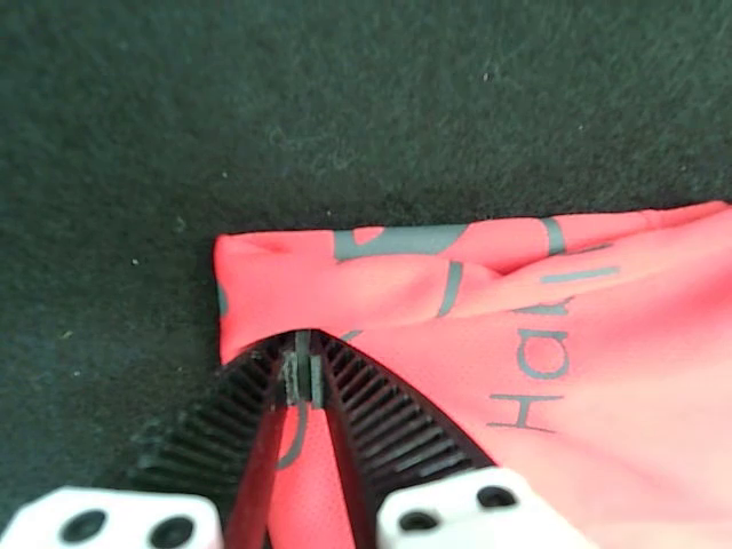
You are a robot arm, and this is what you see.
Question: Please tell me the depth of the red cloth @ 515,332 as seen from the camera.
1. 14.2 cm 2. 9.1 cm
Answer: 1.

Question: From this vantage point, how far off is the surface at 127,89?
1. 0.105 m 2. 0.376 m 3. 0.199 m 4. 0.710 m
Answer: 1.

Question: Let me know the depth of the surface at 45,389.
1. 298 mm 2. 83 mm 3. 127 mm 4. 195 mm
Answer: 3.

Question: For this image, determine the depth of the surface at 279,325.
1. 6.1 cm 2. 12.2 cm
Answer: 2.

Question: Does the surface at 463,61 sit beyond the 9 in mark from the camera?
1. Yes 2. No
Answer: 2.

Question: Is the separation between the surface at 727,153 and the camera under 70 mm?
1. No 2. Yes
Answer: 1.

